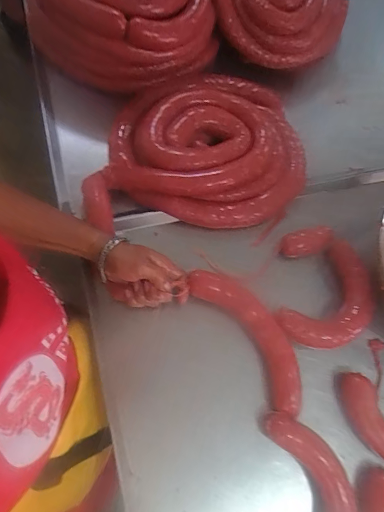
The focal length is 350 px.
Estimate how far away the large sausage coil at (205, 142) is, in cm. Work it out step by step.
Endpoints: (104, 170), (306, 170)
True size ≈ 34.5 cm
Size in the image = 306 - 104 = 202 px
Depth = focal length · true size / size in the image = 350 · 34.5 / 202 = 59.8 cm
